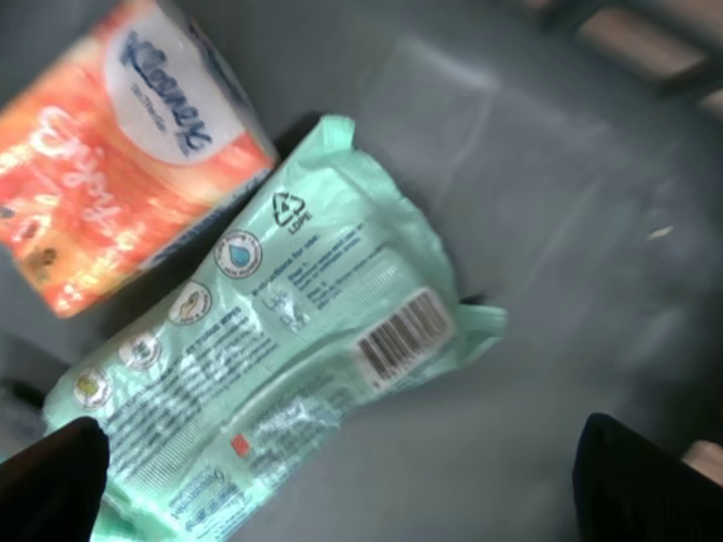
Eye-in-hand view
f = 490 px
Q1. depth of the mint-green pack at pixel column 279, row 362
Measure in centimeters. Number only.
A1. 13.5

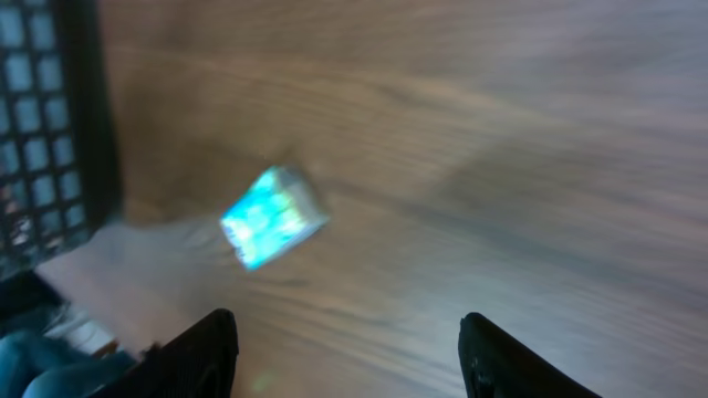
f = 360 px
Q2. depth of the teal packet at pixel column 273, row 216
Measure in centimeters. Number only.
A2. 24.7

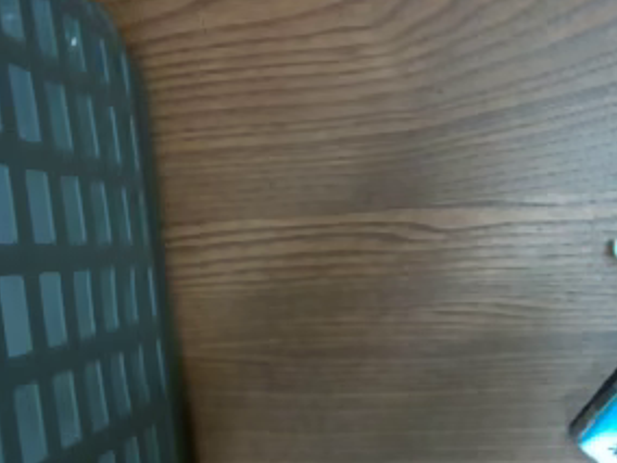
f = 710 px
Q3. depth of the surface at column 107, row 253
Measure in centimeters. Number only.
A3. 31.7

